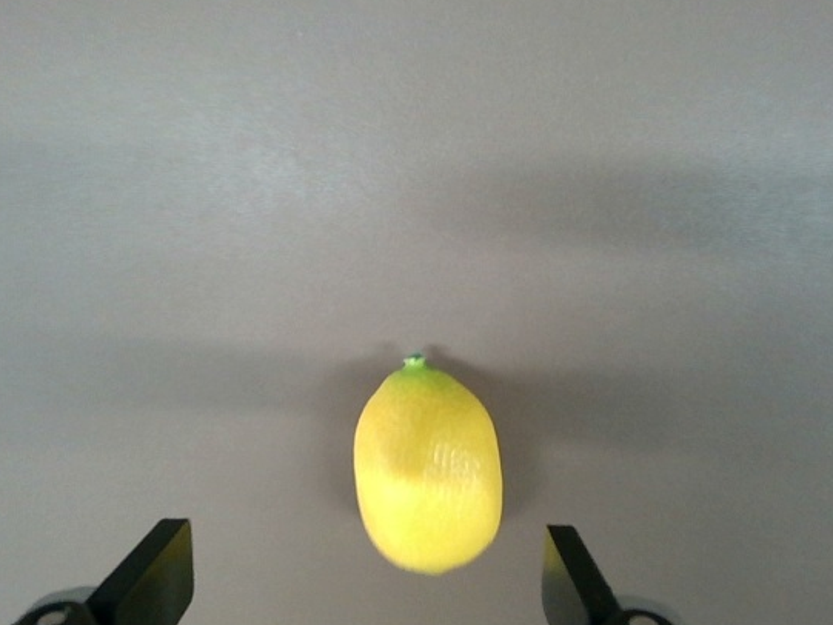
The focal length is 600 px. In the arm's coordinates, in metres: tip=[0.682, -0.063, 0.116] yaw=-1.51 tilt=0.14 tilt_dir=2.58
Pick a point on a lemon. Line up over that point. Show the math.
Lemon: pixel (430, 465)
Where the gripper would land: (394, 454)
Gap right in the image ~ 0.014 m
Gap up in the image ~ -0.005 m
Image right, in the arm's axes = (cos(yaw), sin(yaw)) = (cos(-1.51), sin(-1.51)) = (0.061, -0.998)
Image up, in the arm's axes = (-sin(yaw), cos(yaw)) = (0.998, 0.061)
Move = gap right * image right + gap up * image up = 0.014 * (0.061, -0.998) + (-0.005) * (0.998, 0.061) = (-0.004, -0.014) m
Target = tip + move = (0.682, -0.063) + (-0.004, -0.014) = (0.678, -0.077) m
Length of the move = sqrt((-0.004)**2 + (-0.014)**2) = 0.015 m
Already lined up (within 0.02 m)? 0.015 < 0.02, so yes
